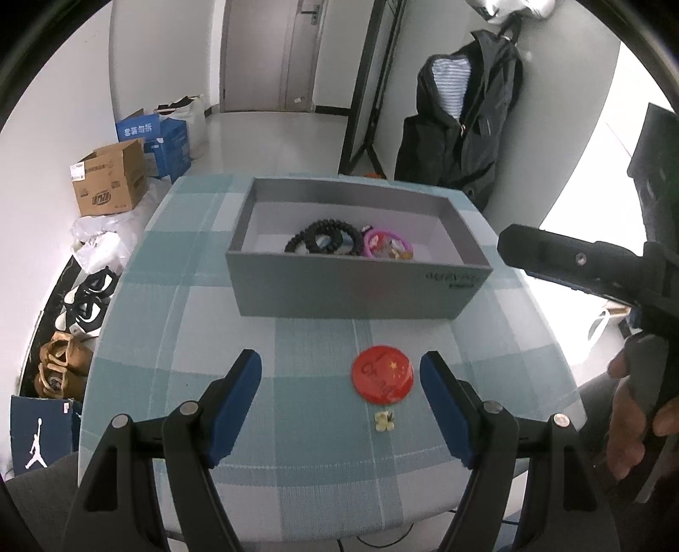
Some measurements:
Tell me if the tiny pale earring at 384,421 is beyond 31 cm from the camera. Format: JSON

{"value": false}

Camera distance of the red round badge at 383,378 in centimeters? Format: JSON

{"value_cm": 16.4}

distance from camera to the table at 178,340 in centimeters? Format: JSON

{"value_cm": 16.1}

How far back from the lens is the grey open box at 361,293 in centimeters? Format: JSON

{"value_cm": 17.5}

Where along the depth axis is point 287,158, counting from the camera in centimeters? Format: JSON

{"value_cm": 126.8}

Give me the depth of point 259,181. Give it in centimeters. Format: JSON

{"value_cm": 20.0}

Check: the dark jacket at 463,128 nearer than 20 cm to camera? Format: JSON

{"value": false}

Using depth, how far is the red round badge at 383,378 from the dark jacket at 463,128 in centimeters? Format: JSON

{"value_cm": 44.7}

